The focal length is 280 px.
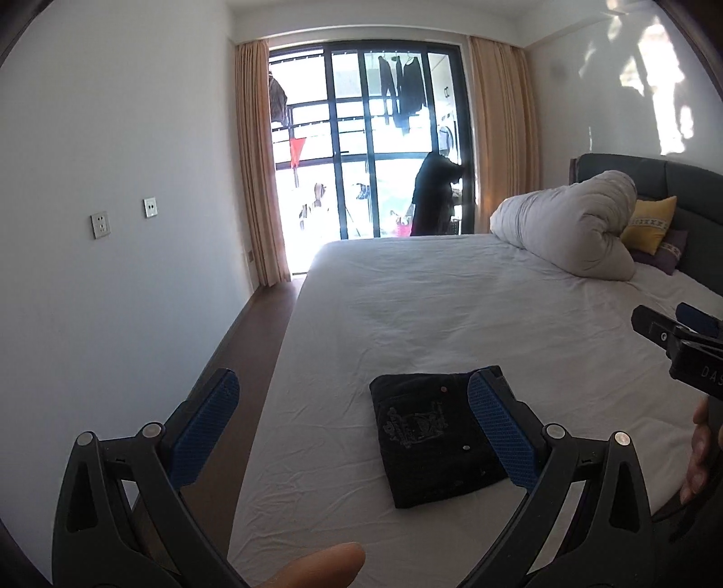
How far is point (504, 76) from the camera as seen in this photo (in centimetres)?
188.9

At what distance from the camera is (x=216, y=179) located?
1.608 m

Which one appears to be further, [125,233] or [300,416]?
[125,233]

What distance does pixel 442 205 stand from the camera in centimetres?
233.5

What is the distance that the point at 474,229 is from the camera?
286.3 cm

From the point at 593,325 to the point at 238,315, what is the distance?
2178 mm

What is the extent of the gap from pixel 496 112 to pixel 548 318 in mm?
2458

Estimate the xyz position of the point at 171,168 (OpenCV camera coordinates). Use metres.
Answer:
(-0.952, -0.642, 1.079)

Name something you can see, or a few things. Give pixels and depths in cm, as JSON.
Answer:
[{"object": "balcony door", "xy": [370, 149], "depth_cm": 272.7}]

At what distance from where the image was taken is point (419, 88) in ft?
7.923

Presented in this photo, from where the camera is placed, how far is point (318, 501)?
304mm

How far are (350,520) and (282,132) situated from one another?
324.0 cm

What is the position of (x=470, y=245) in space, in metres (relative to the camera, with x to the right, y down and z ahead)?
(0.666, -0.287, 1.534)

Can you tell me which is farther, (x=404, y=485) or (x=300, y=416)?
(x=300, y=416)

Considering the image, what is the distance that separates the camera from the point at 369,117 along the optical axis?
2568mm

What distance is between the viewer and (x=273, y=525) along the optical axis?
0.881ft

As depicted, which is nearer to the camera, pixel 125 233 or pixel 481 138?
pixel 125 233

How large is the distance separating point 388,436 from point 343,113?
3037 millimetres
